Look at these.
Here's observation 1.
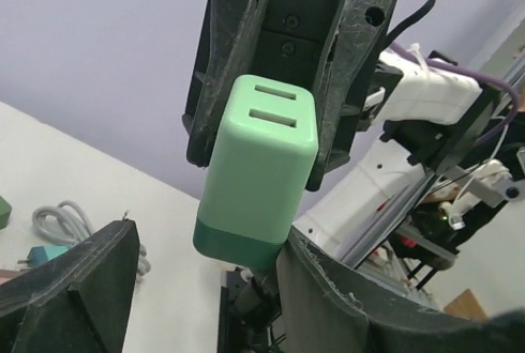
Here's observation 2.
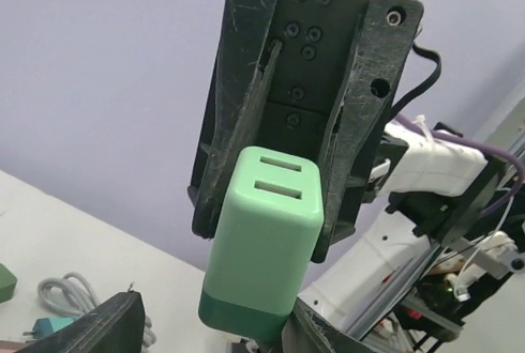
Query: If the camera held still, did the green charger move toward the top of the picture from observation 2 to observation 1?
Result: yes
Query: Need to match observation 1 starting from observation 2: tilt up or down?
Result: down
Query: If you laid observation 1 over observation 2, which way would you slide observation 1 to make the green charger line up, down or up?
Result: down
